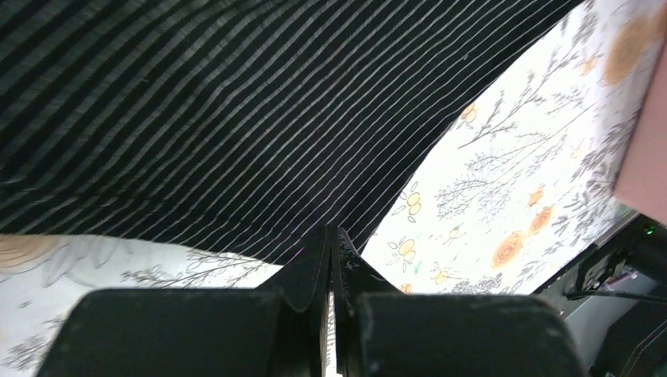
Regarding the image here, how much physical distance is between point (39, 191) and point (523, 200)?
29.4 cm

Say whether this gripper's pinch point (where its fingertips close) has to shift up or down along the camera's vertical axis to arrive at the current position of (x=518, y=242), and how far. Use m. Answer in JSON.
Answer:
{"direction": "down", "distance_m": 0.026}

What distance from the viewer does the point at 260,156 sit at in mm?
137

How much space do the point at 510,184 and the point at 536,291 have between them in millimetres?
198

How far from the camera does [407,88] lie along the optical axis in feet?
0.512

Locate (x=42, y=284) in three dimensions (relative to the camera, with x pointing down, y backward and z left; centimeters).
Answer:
(3.5, -12.6, 11.1)

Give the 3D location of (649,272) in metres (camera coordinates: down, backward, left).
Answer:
(0.099, -0.409, -0.384)

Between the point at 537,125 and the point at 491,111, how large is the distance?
0.176ft

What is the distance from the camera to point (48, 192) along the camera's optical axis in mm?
108

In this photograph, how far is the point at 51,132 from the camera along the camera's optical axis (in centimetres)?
10.1

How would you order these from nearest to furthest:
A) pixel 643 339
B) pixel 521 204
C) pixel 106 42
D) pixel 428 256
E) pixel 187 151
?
pixel 106 42 < pixel 187 151 < pixel 428 256 < pixel 521 204 < pixel 643 339

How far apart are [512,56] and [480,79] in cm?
2.3

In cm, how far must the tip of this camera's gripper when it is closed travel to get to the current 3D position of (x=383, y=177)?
4.6

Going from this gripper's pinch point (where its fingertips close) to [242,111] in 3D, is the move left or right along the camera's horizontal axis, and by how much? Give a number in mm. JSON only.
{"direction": "left", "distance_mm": 32}

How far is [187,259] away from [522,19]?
199 mm

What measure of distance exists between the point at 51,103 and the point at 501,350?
0.414 ft

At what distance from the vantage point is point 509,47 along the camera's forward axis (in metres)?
0.173

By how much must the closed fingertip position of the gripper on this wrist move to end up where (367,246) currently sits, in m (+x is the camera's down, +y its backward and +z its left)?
(0.014, -0.055, -0.022)

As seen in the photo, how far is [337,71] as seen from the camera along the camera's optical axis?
136 mm

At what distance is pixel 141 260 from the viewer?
141 mm

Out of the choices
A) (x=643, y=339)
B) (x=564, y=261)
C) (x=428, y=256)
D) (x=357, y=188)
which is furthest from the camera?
(x=643, y=339)

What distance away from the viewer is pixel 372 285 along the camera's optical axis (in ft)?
0.271

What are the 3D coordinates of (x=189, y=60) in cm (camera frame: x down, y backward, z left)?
(-4.3, -10.9, 4.7)

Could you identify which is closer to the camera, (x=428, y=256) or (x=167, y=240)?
(x=167, y=240)

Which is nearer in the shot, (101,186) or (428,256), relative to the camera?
(101,186)

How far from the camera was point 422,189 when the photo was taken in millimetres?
205

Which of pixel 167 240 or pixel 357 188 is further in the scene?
pixel 357 188
